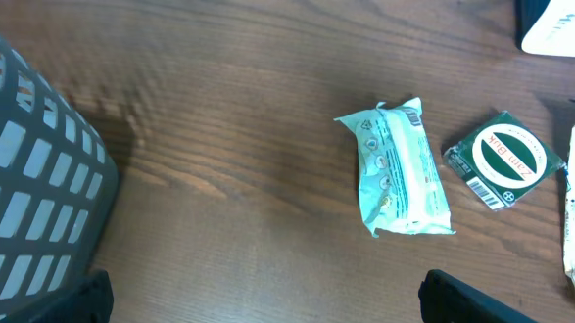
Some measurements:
In this image, the pale green packet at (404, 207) sits on the gripper's right.
Depth-wise, along the approach, the small green box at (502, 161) lies in front of the fingers by 16.9 cm.
The depth of the pale green packet is 24.7 cm.
The left-right offset of the small green box with respect to the end effector is 19.6 cm to the right.
